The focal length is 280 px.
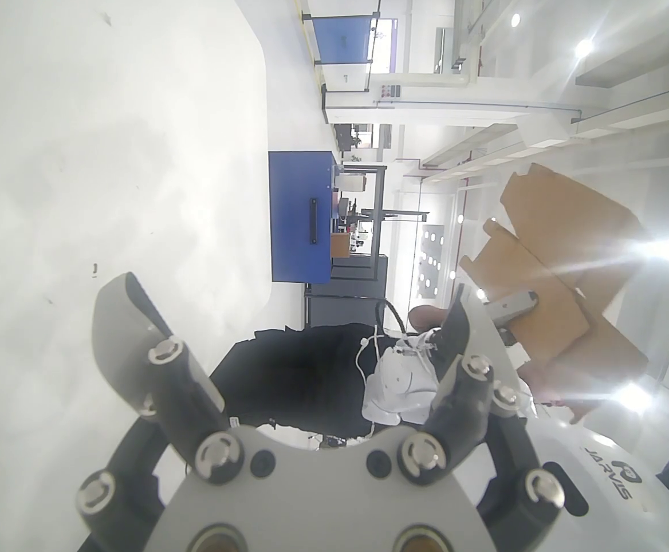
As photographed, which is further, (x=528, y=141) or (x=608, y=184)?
(x=528, y=141)

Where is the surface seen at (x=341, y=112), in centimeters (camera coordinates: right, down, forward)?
(15.0, -368.8, 609.1)

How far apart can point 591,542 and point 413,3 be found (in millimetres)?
8144

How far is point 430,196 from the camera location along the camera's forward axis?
8.31 meters

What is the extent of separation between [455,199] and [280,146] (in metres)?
6.66

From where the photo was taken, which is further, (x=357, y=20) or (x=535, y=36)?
(x=535, y=36)

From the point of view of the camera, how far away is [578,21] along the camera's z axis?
4171mm

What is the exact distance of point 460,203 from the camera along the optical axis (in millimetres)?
8294

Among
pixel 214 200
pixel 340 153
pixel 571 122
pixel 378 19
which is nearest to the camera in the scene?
pixel 214 200

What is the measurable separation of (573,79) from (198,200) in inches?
304.21

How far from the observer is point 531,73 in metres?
5.40

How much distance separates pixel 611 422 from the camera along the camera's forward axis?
503.2 cm

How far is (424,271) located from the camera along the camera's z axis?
8.12 meters

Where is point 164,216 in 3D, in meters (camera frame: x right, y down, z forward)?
(-0.189, -0.067, 0.294)

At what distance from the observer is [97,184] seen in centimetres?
20.7

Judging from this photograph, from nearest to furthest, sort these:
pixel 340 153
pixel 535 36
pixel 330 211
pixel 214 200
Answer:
1. pixel 214 200
2. pixel 330 211
3. pixel 535 36
4. pixel 340 153

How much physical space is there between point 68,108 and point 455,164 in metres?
9.46

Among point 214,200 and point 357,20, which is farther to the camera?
point 357,20

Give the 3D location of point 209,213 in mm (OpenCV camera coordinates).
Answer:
(-184, -91, 394)

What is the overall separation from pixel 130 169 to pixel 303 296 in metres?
5.11

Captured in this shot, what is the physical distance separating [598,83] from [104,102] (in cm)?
798.5

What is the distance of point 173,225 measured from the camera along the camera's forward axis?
311 millimetres

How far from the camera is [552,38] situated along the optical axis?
4.71 metres
